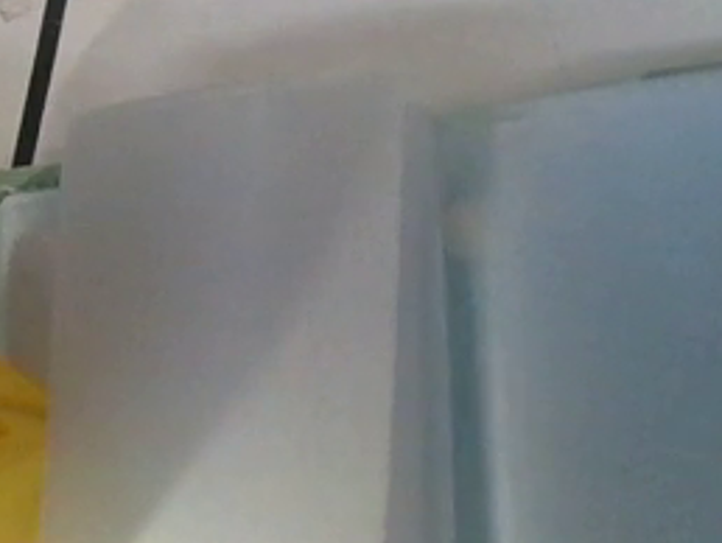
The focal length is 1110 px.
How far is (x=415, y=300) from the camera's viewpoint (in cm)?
11.3

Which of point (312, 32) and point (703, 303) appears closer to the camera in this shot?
point (703, 303)

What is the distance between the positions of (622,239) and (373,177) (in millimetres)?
32

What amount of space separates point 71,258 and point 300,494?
37 millimetres

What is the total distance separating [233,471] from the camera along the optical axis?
0.113 m

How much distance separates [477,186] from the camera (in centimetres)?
13.5

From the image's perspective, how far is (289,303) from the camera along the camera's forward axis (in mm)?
113

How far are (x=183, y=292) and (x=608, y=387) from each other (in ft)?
0.157

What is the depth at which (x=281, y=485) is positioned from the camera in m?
0.111

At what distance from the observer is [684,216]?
0.413ft

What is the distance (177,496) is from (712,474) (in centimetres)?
5.6

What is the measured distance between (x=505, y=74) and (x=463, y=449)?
0.045 meters

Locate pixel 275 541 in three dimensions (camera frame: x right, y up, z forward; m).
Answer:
(-0.009, -0.027, 0.111)

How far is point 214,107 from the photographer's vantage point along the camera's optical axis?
11.8cm

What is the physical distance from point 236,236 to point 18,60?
70 mm

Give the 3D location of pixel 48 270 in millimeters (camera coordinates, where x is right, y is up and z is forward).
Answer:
(-42, 0, 145)

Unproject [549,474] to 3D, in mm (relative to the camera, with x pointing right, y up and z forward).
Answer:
(21, -23, 126)

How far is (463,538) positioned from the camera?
4.99 inches

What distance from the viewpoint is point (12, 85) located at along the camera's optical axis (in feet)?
0.540
